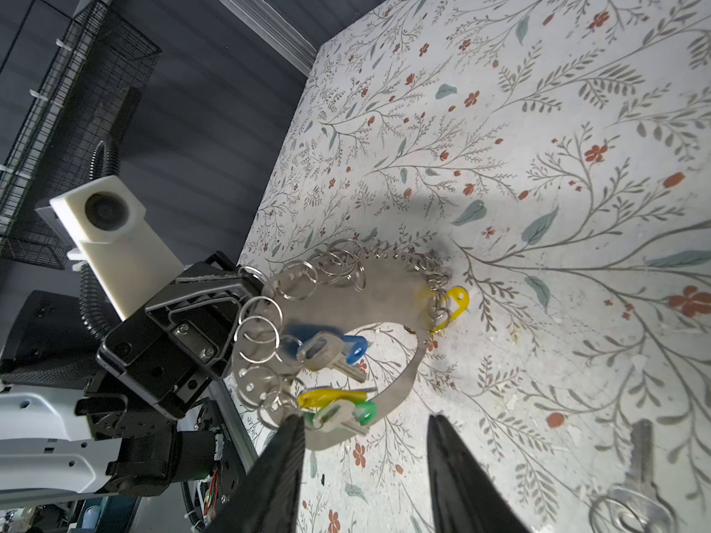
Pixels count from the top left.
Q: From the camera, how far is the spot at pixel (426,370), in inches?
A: 10.2 inches.
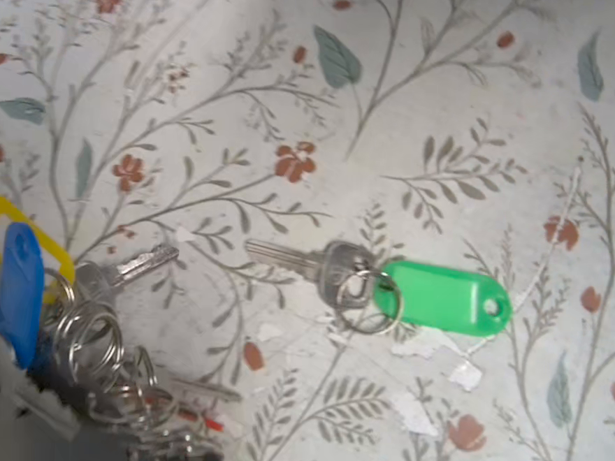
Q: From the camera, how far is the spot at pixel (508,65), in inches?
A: 9.0 inches.
